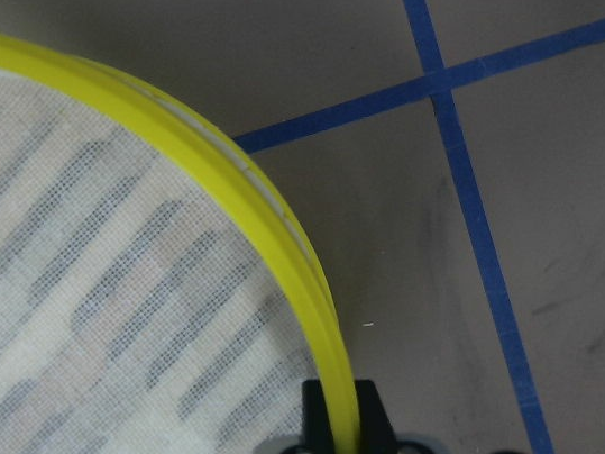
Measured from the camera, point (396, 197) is 0.25 meters away.
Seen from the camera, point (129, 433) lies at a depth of 0.20 meters.
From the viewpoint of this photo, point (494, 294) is 0.25 meters away.
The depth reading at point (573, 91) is 0.24 meters.
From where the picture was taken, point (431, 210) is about 0.25 meters away.
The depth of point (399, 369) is 0.26 meters.
